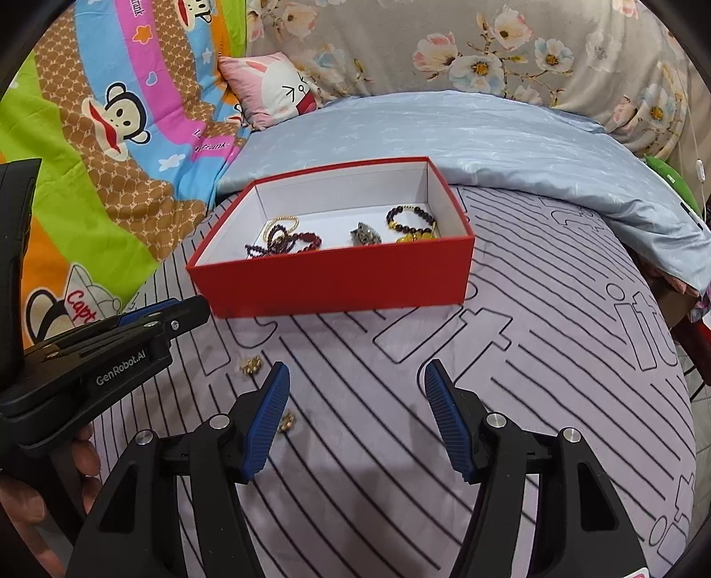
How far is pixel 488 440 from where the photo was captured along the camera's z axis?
6.8cm

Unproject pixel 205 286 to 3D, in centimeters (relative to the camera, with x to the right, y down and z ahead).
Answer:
(-13.0, -1.1, 21.2)

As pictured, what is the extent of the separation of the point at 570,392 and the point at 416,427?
0.116m

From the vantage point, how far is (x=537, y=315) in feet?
0.640

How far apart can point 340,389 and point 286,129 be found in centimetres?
78.3

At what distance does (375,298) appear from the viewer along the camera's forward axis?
21.6 centimetres

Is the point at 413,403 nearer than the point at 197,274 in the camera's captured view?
Yes

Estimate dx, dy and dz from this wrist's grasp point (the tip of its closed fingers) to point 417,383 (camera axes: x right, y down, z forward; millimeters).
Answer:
(40, 20, 48)

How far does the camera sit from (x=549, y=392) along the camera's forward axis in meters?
0.149

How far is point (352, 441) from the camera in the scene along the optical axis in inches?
6.19

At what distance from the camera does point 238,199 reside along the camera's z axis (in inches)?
11.52

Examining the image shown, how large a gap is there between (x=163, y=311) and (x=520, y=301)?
0.260m

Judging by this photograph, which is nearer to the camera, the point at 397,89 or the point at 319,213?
the point at 319,213

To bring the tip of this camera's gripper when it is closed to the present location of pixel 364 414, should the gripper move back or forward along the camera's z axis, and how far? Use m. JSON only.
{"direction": "forward", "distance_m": 0.039}

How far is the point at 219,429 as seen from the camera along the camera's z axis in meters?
0.069

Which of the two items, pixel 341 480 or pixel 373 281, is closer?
pixel 341 480

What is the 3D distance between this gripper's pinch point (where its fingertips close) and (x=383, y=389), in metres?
0.058

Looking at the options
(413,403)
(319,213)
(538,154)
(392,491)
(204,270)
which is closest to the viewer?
(392,491)

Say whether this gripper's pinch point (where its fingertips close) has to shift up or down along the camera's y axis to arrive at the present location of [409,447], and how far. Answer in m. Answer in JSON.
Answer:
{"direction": "down", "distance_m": 0.054}

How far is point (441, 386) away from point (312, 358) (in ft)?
0.414

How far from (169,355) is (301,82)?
1.142m

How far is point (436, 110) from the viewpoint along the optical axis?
2.218ft

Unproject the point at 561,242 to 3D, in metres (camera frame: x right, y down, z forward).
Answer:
(0.238, -0.066, 0.250)

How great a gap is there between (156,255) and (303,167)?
11.98 inches

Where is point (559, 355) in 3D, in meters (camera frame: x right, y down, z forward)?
(0.155, 0.043, 0.165)

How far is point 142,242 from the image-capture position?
1.190 ft

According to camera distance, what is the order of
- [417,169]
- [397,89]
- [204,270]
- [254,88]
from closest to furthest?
[204,270] → [417,169] → [254,88] → [397,89]
